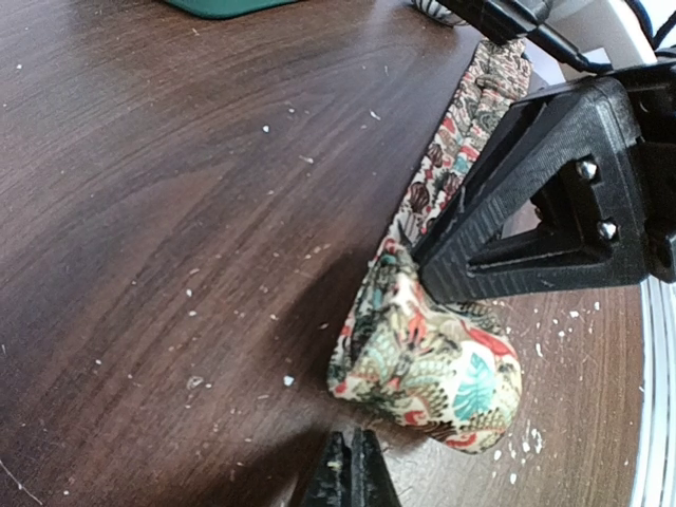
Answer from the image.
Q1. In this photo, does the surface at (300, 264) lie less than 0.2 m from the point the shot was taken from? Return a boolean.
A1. True

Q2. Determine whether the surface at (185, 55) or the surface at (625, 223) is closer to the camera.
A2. surface at (625, 223)

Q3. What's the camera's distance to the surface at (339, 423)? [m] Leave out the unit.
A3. 0.101

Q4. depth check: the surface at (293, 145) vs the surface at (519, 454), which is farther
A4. surface at (293, 145)

